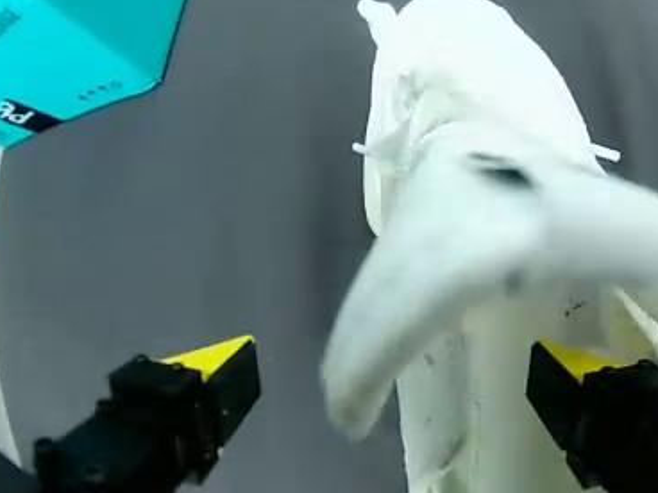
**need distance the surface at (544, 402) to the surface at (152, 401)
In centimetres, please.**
9.6

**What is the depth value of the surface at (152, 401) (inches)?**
2.7

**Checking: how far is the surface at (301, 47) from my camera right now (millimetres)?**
211

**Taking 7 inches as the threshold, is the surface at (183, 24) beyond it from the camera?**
yep

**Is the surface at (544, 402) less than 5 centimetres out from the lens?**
nope

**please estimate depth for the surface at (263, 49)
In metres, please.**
0.219

